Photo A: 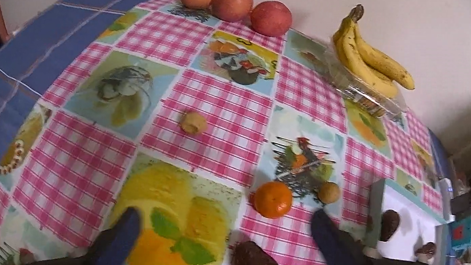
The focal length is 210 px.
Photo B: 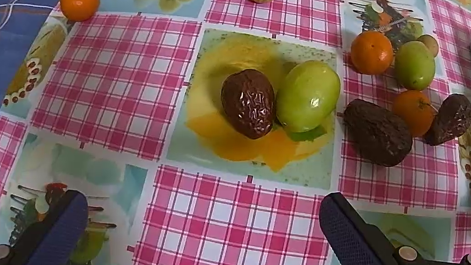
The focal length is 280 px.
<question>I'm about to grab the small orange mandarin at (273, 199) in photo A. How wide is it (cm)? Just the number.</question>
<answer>3.6</answer>
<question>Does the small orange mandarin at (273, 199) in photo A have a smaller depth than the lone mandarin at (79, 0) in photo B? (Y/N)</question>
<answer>Y</answer>
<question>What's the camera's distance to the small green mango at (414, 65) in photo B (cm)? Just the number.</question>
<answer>16.5</answer>
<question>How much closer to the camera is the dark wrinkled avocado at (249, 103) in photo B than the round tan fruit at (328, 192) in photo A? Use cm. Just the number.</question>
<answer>3.6</answer>
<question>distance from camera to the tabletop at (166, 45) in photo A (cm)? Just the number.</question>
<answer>27.1</answer>
